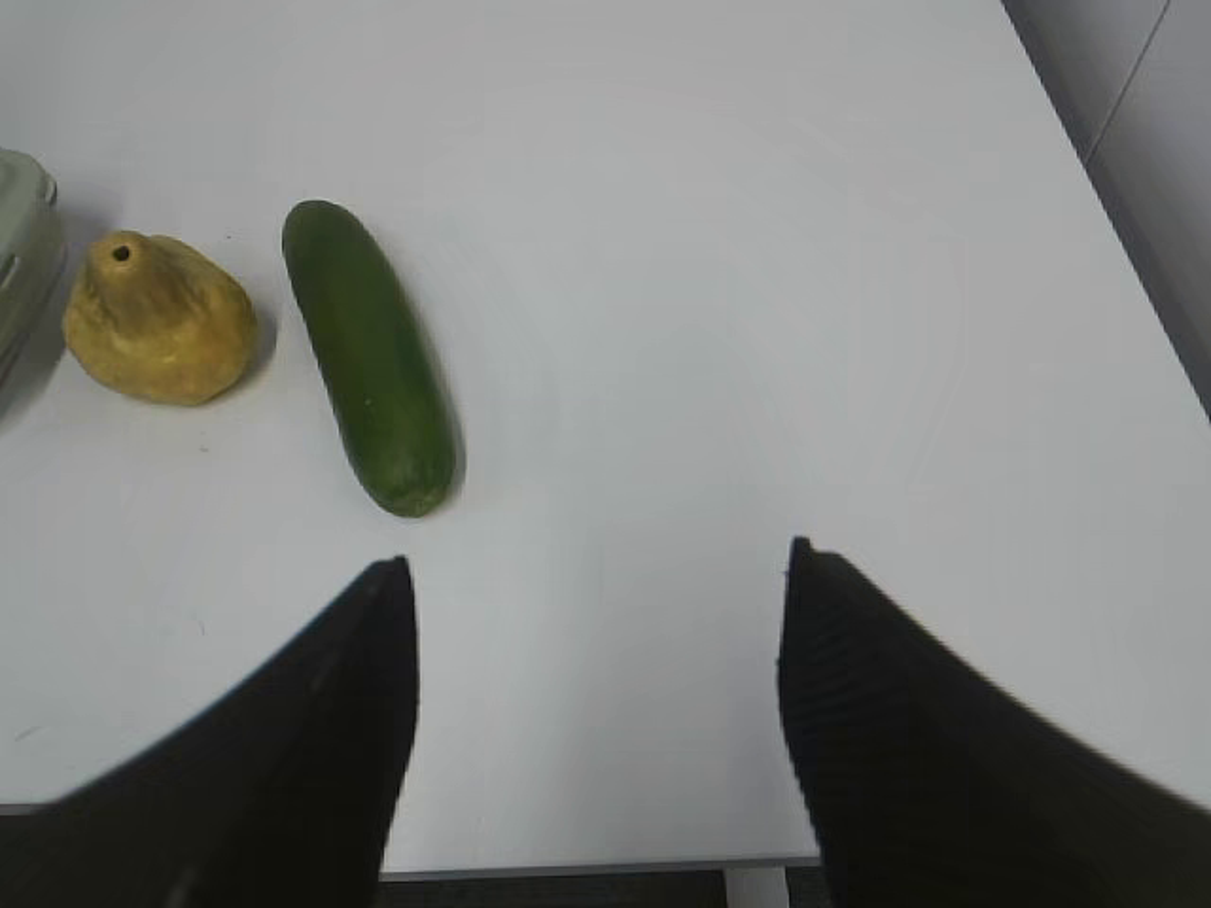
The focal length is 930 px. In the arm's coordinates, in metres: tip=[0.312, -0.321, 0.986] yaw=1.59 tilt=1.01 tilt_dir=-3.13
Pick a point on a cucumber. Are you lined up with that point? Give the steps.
Cucumber: pixel (369, 356)
Where the gripper would land if lowered straight down: (577, 865)
Error right in the picture: about -0.083 m
Error up in the picture: about 0.179 m
Picture right, in the arm's axes = (cos(yaw), sin(yaw)) = (cos(1.59), sin(1.59)) = (-0.019, 1.000)
Picture up, in the arm's axes = (-sin(yaw), cos(yaw)) = (-1.000, -0.019)
Move = error right * picture right + error up * picture up = -0.083 * (-0.019, 1.000) + 0.179 * (-1.000, -0.019) = (-0.177, -0.086) m
New position = tip + move = (0.312, -0.321) + (-0.177, -0.086) = (0.135, -0.407) m
Distance to move = sqrt((-0.177)^2 + (-0.086)^2) = 0.197 m
Lined up (within 0.02 m)? 0.197 >= 0.02, so no
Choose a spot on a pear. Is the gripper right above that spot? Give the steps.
Pear: pixel (159, 318)
Where the gripper would land if lowered straight down: (577, 865)
Error right in the picture: about -0.159 m
Error up in the picture: about 0.185 m
Picture right, in the arm's axes = (cos(yaw), sin(yaw)) = (cos(1.59), sin(1.59)) = (-0.019, 1.000)
Picture up, in the arm's axes = (-sin(yaw), cos(yaw)) = (-1.000, -0.019)
Move = error right * picture right + error up * picture up = -0.159 * (-0.019, 1.000) + 0.185 * (-1.000, -0.019) = (-0.182, -0.163) m
New position = tip + move = (0.312, -0.321) + (-0.182, -0.163) = (0.130, -0.484) m
Distance to move = sqrt((-0.182)^2 + (-0.163)^2) = 0.244 m
Lined up (within 0.02 m)? 0.244 >= 0.02, so no
